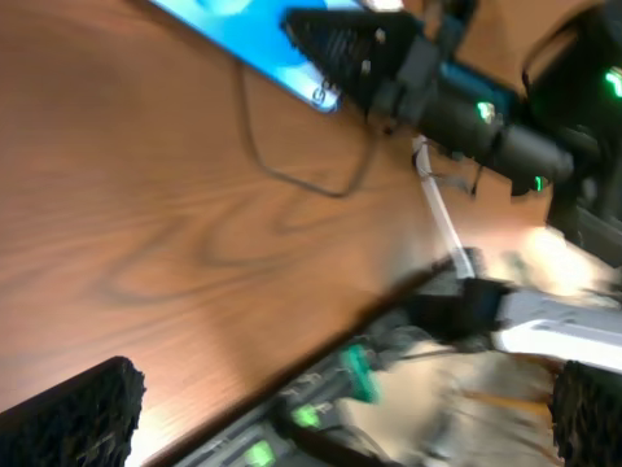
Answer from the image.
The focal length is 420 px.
Depth reading at point x=349, y=276? I need it in cm.
=> 55.7cm
how far between point x=344, y=132 and point x=515, y=99
I need it in cm.
=> 33.2cm
Need depth of point x=344, y=132 from the camera. I need it in cm.
=> 57.1cm
From this vantage point, how far off is point x=95, y=431? I need it in cm.
=> 8.5cm
